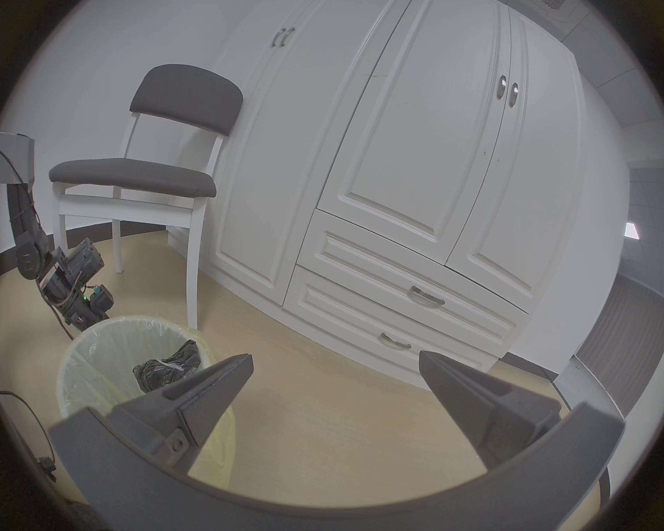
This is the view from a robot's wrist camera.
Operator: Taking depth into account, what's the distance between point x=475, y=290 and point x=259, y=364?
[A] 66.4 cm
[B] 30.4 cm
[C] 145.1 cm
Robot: [A]
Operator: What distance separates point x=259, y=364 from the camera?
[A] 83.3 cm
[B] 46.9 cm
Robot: [B]
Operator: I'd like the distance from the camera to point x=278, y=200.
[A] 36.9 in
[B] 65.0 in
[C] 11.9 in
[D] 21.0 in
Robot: [D]
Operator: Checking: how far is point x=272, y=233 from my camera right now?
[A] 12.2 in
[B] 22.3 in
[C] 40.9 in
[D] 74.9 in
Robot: [B]
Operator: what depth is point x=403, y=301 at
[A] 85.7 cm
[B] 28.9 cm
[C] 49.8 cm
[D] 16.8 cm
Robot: [C]
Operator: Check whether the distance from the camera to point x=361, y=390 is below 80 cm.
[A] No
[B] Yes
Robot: [B]
